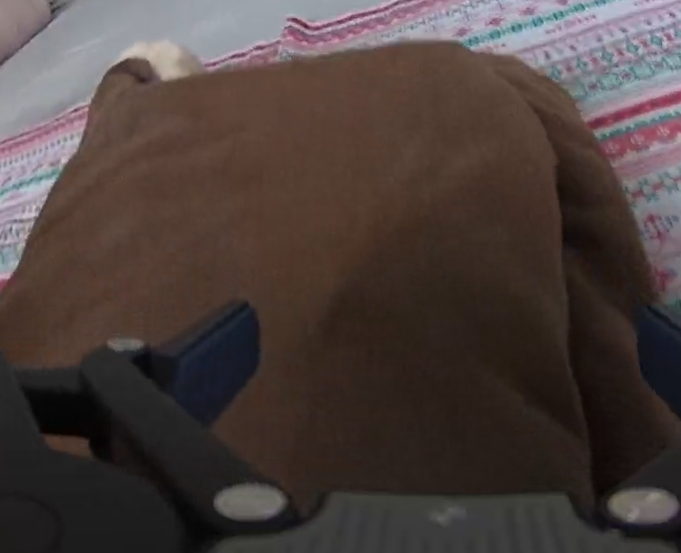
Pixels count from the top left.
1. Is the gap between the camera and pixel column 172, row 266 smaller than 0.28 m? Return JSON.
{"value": true}
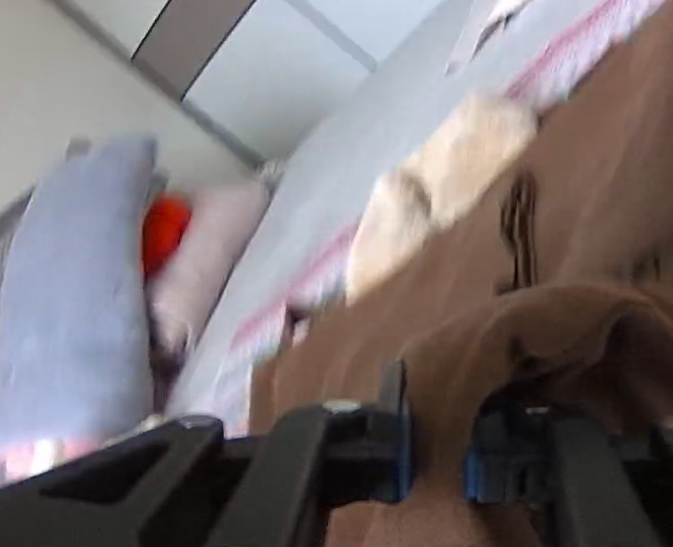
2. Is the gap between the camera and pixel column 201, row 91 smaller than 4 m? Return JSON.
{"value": true}
